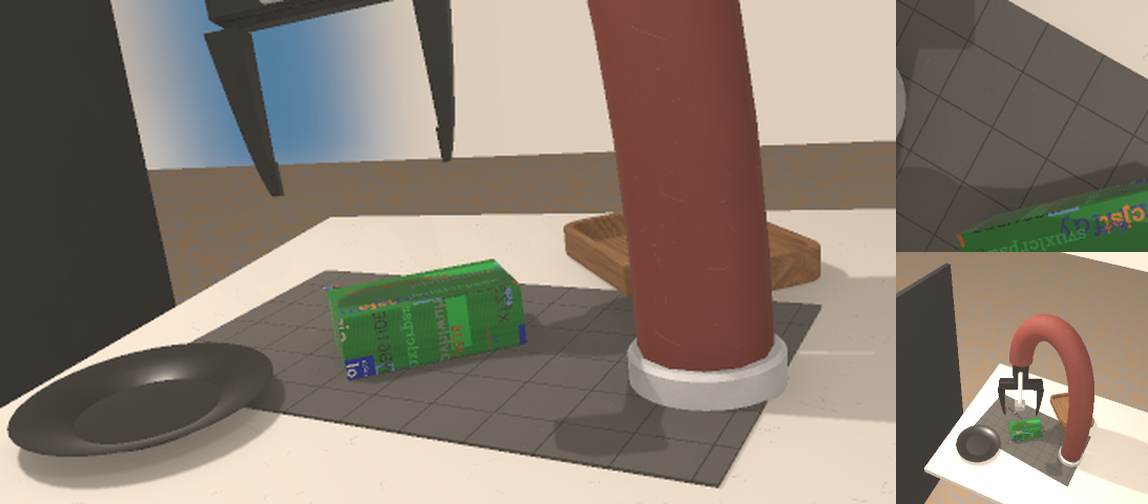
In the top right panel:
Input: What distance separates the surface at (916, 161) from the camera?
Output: 27.8 cm
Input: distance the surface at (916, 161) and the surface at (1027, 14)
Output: 12.6 cm
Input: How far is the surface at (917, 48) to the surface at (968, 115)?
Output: 5.7 cm
